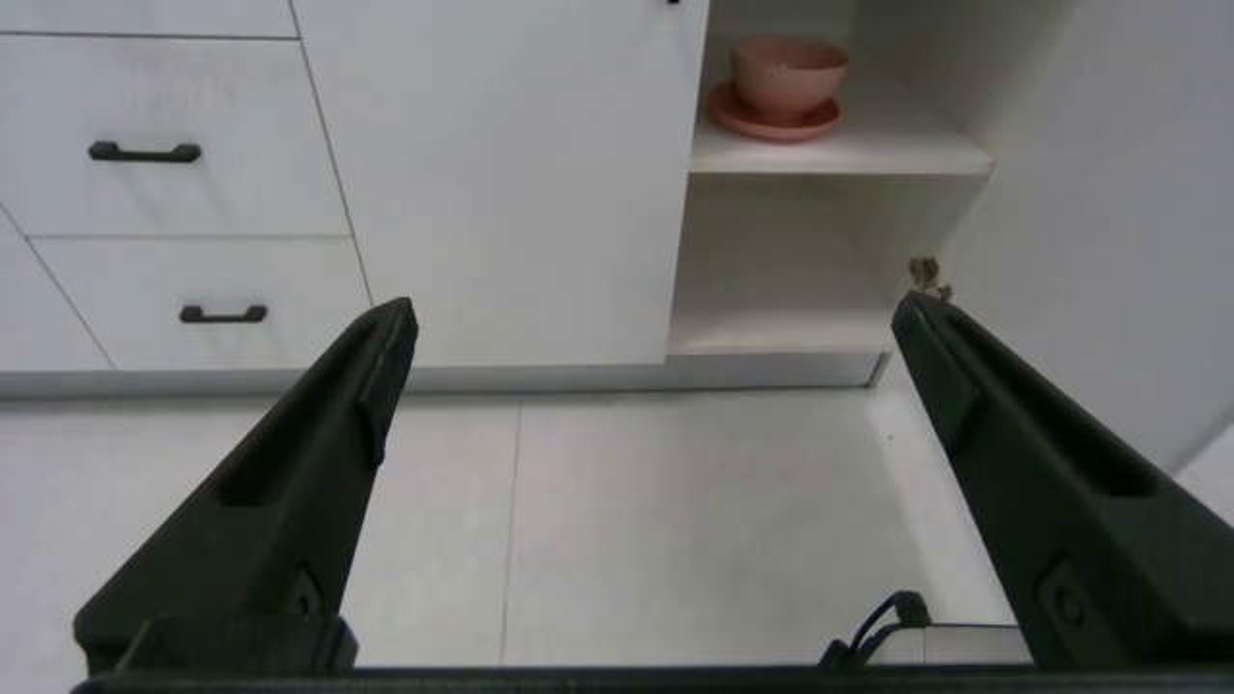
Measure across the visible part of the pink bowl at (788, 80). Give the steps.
Actual size ~ 13.0 cm
Edge pixels: (733, 80), (841, 80)
Size in the image = 841 - 733 = 108 px
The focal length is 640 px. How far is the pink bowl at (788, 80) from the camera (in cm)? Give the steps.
Distance from the camera = focal length * actual size / size in the image = 640 * 13.0 / 108 = 77.0 cm
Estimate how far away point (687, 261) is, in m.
1.043
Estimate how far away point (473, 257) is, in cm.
78.0
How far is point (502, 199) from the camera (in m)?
0.733
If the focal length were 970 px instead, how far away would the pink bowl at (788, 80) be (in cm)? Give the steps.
Distance from the camera = focal length * actual size / size in the image = 970 * 13.0 / 108 = 116.8 cm
